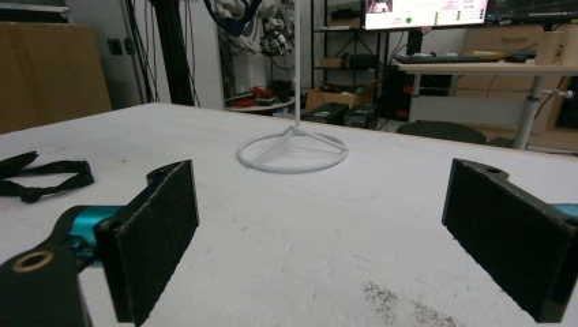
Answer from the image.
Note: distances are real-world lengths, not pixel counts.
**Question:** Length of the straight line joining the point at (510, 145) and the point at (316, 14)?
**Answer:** 225.2 cm.

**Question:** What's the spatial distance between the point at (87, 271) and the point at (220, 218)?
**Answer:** 9.4 cm.

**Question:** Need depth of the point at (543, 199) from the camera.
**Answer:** 25.5 cm.

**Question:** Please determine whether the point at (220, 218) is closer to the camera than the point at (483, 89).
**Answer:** Yes.

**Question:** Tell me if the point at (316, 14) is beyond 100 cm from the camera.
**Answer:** Yes.

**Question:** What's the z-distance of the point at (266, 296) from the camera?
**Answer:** 16.8 cm.

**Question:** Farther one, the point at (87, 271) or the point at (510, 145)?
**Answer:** The point at (510, 145).

